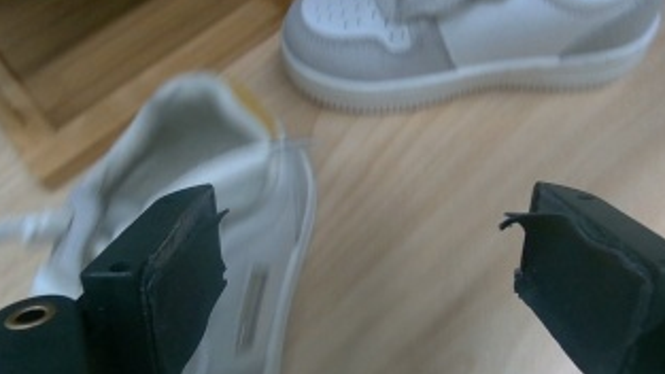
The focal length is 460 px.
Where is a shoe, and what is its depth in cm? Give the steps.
Location: (406, 39)
Edge pixels: (283, 40), (651, 40)
Size in the image = 651 − 283 = 368 px
Real size ≈ 15.4 cm
Depth = focal length × real size ÷ size in the image = 460 × 15.4 ÷ 368 = 19.2 cm
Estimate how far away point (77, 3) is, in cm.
27.3
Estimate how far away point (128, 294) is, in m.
0.070
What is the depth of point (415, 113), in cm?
21.4
